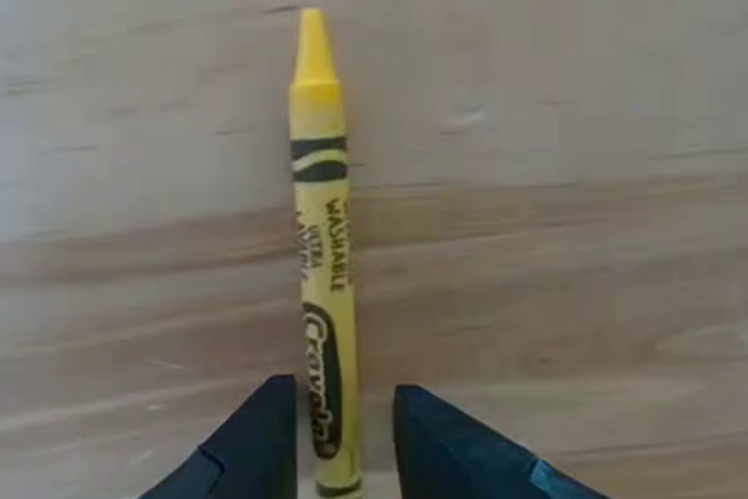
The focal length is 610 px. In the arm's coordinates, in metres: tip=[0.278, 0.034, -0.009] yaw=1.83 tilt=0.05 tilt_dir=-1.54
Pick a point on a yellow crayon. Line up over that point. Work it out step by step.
Yellow crayon: pixel (324, 285)
Where the gripper would land: (357, 406)
Error right in the image ≈ -0.006 m
Error up in the image ≈ 0.023 m
Image right, in the arm's axes = (cos(yaw), sin(yaw)) = (cos(1.83), sin(1.83)) = (-0.256, 0.967)
Image up, in the arm's axes = (-sin(yaw), cos(yaw)) = (-0.967, -0.256)
Move = error right · image right + error up · image up = -0.006 · (-0.256, 0.967) + 0.023 · (-0.967, -0.256) = (-0.021, -0.012) m
New position = tip + move = (0.278, 0.034) + (-0.021, -0.012) = (0.257, 0.022) m
Distance to move = √((-0.021)² + (-0.012)²) = 0.024 m
Lined up to begin with (within 0.02 m)? 0.024 ≥ 0.02, so no
